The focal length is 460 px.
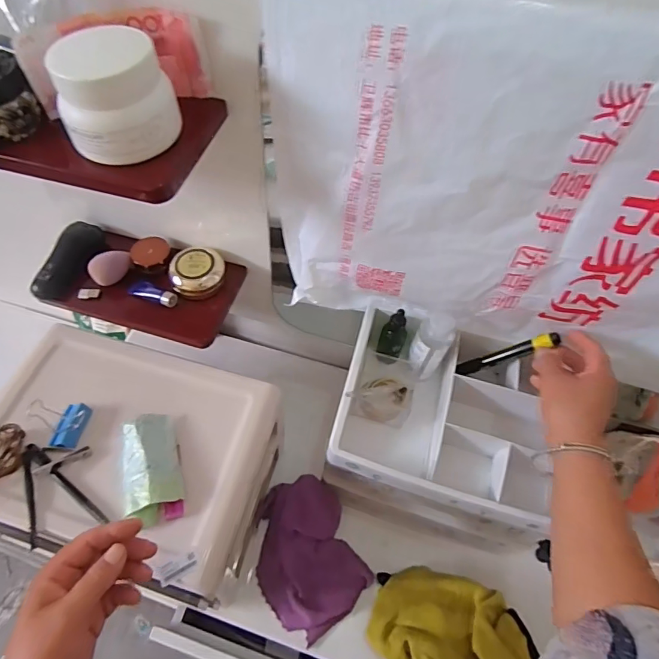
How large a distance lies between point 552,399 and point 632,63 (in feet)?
0.963

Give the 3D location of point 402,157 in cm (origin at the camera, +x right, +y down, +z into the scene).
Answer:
(6.0, -14.6, 38.4)

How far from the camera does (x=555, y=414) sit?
0.464 meters

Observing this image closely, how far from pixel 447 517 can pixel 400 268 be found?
0.325 meters

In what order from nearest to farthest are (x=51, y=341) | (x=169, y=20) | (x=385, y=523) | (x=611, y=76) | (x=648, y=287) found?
(x=611, y=76) → (x=169, y=20) → (x=648, y=287) → (x=51, y=341) → (x=385, y=523)

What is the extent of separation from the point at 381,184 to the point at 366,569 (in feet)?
1.640

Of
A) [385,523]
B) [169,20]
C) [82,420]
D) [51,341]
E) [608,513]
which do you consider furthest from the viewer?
[385,523]

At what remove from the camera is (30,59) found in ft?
1.119

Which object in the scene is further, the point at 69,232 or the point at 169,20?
the point at 69,232

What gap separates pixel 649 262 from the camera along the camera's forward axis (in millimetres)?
424

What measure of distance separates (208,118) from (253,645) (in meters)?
0.679

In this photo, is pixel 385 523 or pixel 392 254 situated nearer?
pixel 392 254

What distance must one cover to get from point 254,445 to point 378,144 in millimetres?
342

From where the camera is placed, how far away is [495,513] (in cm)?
52.0

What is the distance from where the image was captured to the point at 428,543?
0.660 metres

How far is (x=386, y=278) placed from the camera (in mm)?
504

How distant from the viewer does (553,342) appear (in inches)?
21.40

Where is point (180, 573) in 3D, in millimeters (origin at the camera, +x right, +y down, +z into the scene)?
(-146, 236, 445)

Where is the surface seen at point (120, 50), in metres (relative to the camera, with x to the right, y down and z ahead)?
(-0.158, -0.211, 0.326)

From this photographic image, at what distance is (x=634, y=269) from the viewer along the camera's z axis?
43.4 centimetres

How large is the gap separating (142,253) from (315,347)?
351 mm

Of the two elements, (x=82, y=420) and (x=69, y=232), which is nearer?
(x=82, y=420)

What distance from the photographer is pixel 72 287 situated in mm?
582
